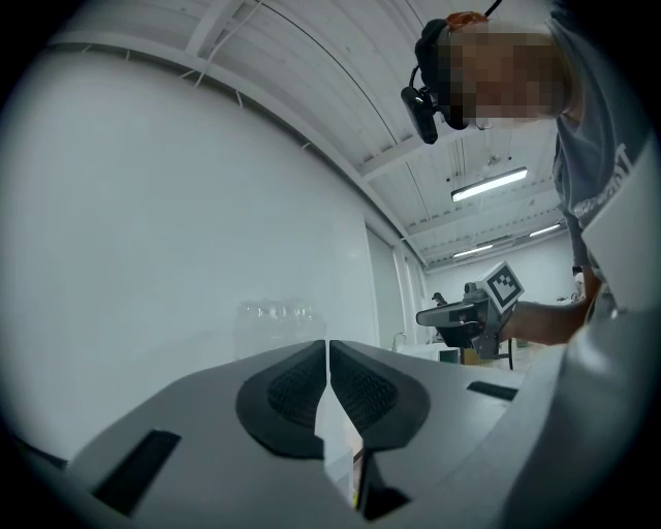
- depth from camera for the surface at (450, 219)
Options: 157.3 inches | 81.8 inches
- 81.8 inches
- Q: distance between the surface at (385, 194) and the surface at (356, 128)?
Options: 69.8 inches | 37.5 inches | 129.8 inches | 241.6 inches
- 37.5 inches
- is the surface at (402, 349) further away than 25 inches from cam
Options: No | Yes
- Yes
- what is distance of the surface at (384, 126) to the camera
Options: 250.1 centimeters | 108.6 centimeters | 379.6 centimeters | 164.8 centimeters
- 108.6 centimeters
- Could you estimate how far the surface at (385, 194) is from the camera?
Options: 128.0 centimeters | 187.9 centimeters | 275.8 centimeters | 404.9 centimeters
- 187.9 centimeters
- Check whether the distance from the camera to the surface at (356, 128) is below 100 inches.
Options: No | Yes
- Yes
